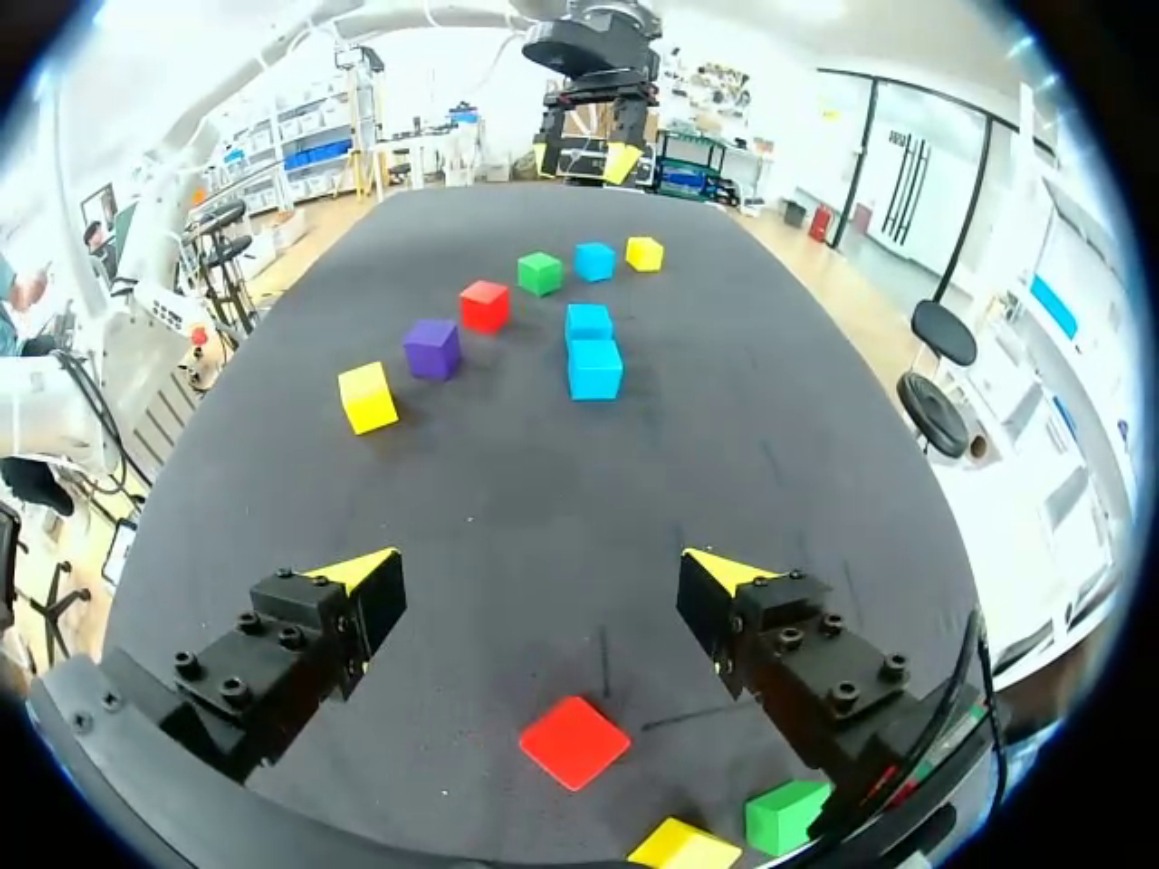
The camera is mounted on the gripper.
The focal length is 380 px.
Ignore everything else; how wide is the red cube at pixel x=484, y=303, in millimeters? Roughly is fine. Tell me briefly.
Close to 40 mm.
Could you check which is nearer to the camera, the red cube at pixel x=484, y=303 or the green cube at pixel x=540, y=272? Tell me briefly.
The red cube, by the look of it.
